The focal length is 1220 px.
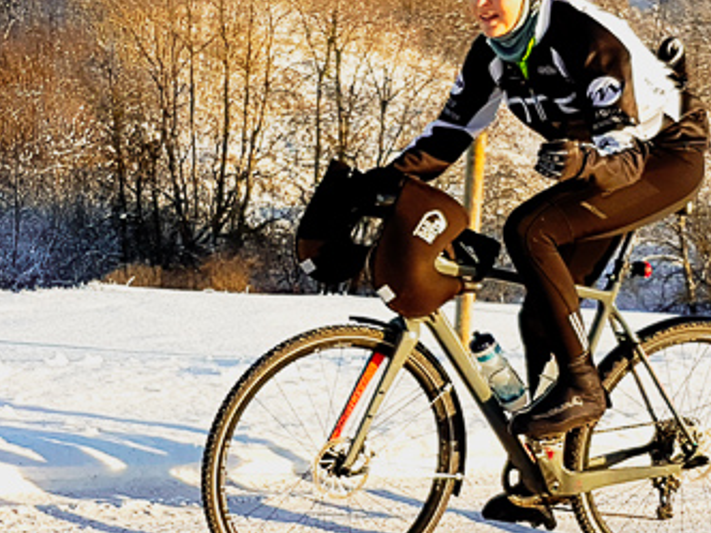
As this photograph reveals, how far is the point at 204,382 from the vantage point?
636cm

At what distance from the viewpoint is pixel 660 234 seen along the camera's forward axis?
28916 mm

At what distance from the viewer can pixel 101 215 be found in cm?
3066

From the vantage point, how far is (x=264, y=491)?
4083 mm

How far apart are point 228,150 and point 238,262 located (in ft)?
19.8

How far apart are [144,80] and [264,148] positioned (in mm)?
3548

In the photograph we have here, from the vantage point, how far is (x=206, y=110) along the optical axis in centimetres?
3159

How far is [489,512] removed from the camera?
4.36 m

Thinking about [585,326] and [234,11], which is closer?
[585,326]

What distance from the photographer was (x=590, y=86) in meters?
3.80

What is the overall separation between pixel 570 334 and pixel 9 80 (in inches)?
1169

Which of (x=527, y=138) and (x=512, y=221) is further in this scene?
(x=527, y=138)

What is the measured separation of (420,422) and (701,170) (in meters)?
1.27

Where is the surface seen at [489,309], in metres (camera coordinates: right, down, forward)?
(1.07, 0.34, 9.82)

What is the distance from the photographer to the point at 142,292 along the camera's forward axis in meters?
9.88

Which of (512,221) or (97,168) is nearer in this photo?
(512,221)

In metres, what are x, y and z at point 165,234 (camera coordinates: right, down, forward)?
(-4.83, -0.82, 30.79)

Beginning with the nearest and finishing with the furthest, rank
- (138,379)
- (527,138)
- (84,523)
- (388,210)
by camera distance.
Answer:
(388,210), (84,523), (138,379), (527,138)

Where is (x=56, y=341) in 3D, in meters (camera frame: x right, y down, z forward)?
(-1.85, 0.46, 7.48)

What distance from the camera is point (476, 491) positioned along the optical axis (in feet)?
16.3

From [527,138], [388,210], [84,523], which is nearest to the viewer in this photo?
[388,210]

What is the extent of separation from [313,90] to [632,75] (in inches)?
1127

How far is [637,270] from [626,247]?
157 mm
